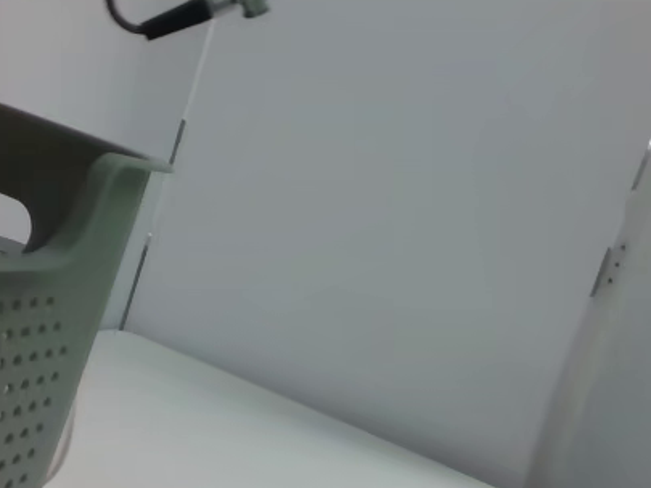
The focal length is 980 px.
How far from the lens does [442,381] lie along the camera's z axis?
2.838 feet

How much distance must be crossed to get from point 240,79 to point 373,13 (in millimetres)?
133

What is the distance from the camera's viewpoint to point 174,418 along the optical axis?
0.715 m

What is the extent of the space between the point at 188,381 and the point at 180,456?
19.1 cm

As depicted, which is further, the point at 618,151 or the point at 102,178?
the point at 618,151

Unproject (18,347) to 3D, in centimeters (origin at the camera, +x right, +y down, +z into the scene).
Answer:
(-10.0, 3.4, 31.6)

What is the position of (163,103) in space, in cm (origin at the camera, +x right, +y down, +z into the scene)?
(-14.4, -12.5, 87.1)

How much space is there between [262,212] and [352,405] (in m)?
0.195

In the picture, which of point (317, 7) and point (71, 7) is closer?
point (71, 7)

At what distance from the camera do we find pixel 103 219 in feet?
1.096

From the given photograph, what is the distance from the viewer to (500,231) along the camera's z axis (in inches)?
33.57

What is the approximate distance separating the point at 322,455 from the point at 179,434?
0.404 feet

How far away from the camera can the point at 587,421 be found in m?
0.860

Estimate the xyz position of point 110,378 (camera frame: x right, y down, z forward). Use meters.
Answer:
(-0.170, 0.106, 0.762)

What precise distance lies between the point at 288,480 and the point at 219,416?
112 millimetres

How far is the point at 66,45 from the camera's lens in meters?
0.716

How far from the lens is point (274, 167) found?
35.25 inches

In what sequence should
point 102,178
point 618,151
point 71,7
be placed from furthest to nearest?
point 618,151
point 71,7
point 102,178

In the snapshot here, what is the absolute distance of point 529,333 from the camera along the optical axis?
0.850m

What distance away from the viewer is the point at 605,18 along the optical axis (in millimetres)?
833

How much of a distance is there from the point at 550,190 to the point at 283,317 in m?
0.260

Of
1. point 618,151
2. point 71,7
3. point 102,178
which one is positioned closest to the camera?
point 102,178

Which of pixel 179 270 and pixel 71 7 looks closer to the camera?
pixel 71 7
